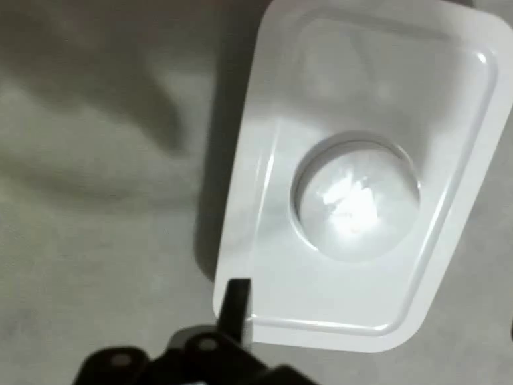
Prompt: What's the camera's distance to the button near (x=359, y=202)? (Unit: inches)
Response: 8in.

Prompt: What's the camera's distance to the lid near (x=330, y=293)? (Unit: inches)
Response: 9in.

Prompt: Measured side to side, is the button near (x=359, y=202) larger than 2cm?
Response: Yes.

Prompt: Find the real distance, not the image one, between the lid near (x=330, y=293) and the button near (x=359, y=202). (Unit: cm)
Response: 5cm.

